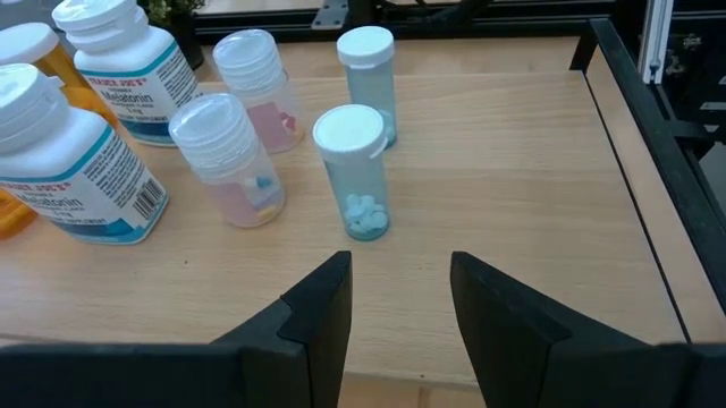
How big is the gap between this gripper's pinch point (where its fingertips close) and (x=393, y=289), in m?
0.047

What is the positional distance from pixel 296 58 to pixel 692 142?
499 millimetres

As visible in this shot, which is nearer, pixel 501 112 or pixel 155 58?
pixel 155 58

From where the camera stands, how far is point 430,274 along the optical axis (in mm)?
156

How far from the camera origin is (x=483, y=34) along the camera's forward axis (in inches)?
20.73

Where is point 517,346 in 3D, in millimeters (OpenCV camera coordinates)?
(28, 26, 67)

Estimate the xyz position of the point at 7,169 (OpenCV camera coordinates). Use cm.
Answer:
(-14.3, -1.5, 14.5)

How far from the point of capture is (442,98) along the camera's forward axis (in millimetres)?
231

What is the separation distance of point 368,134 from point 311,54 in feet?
1.578

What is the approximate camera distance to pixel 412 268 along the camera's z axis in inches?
6.26

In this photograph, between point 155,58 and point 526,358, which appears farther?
point 155,58

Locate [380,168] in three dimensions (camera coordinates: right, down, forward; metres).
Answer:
(0.006, -0.015, 0.144)

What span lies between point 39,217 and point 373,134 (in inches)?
8.24

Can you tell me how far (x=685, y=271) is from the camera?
13.6 centimetres

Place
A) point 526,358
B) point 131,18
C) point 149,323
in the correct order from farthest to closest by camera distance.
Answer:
point 131,18 > point 149,323 > point 526,358

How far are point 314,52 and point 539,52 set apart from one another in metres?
0.321

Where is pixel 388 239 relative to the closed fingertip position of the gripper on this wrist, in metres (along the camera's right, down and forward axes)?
(0.000, -0.004, 0.060)

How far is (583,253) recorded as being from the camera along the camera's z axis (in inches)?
6.05

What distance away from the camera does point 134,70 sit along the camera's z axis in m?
0.189

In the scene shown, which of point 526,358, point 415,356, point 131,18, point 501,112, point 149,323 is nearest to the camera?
point 526,358

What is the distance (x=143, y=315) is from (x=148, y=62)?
0.128 m

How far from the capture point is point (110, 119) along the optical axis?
25.1 cm

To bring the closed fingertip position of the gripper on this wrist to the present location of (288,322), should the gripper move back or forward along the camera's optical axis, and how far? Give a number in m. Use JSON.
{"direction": "back", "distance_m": 0.045}

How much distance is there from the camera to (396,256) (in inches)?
6.44

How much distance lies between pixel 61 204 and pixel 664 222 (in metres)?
0.257

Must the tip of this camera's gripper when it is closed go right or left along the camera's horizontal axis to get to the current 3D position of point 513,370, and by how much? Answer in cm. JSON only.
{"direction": "right", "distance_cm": 1.8}

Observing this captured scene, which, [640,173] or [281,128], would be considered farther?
[281,128]
